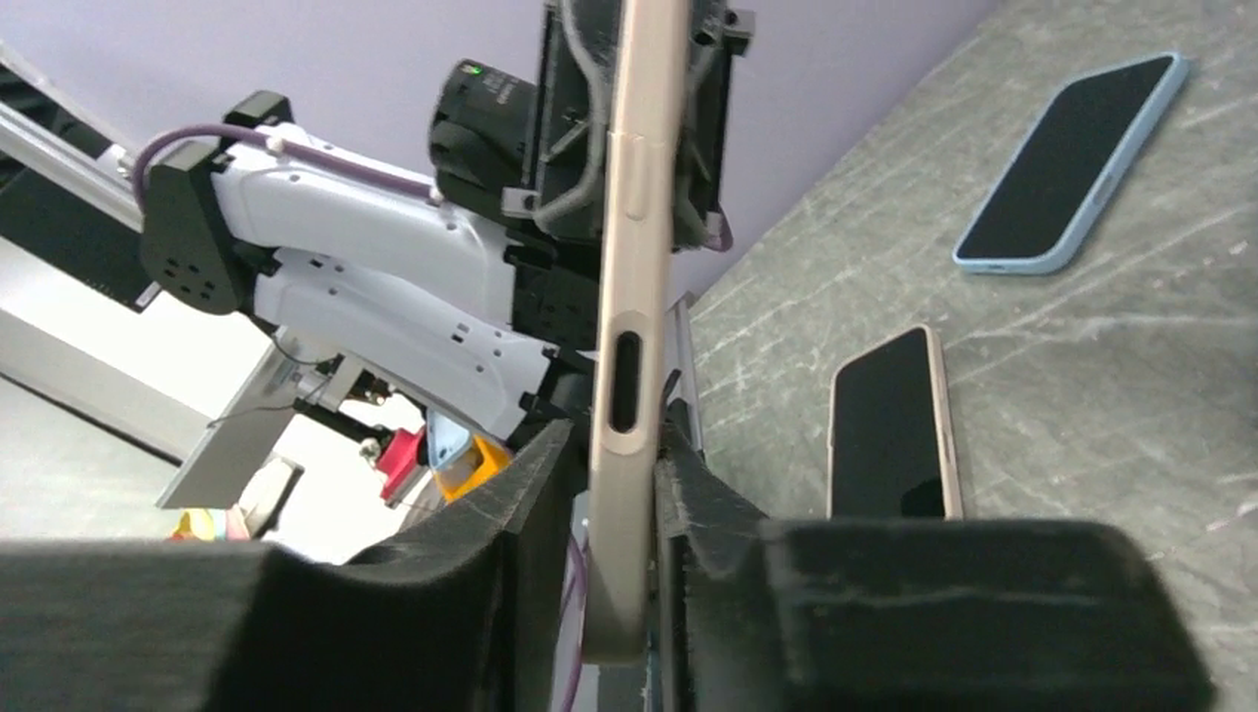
- what length is the blue-cased phone at x=1071, y=160
No need to be exact. Say it as you would aloud.
- One hundred fifty-two millimetres.
- Straight-line distance, the pale-rimmed phone at x=889, y=423 to the blue-cased phone at x=1071, y=160? No need to be exact. Say it as you would aloud.
- One hundred eighty-eight millimetres.
